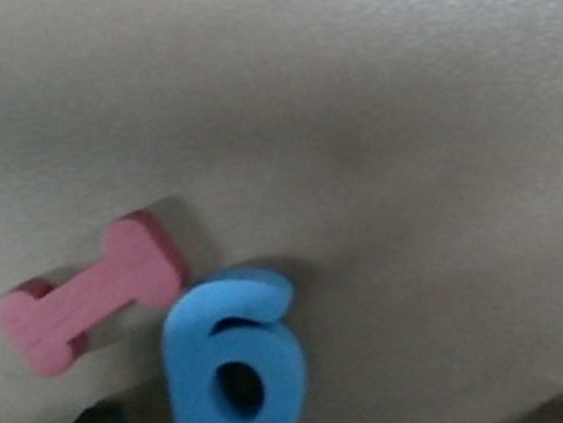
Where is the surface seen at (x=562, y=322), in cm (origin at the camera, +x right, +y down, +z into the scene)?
(5.4, 2.1, 14.1)

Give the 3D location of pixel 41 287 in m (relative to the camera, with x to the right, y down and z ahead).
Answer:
(-0.043, 0.013, 0.146)

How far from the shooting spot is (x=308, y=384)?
149mm

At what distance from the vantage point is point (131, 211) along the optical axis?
14.5 centimetres

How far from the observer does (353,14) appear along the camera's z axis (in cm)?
13.3

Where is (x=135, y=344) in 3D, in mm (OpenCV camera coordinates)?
(-27, 25, 150)

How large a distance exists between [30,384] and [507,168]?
9.9 centimetres

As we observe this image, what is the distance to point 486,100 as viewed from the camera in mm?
133

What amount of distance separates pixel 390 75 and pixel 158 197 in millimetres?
48

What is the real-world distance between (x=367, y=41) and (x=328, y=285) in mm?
46

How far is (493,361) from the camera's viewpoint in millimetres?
144

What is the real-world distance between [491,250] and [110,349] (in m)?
0.074

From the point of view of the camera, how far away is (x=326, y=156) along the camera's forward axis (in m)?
0.139

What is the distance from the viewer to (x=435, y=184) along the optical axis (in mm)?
138

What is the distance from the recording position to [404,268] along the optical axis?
0.465 feet

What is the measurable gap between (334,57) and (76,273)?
0.062 metres

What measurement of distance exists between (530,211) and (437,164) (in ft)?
0.065

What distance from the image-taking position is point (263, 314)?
139 millimetres
